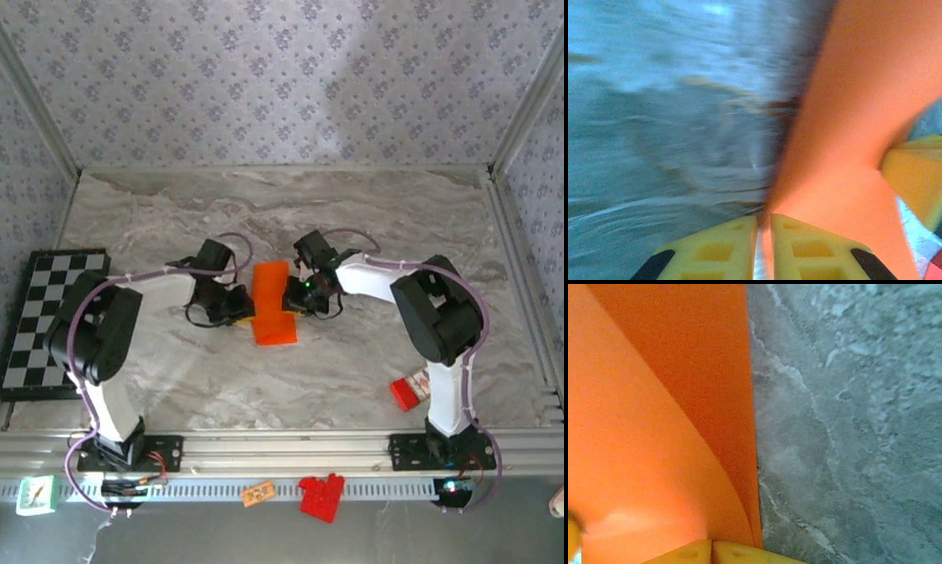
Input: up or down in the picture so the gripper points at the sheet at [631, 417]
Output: up
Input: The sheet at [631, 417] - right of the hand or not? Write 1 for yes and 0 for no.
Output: 0
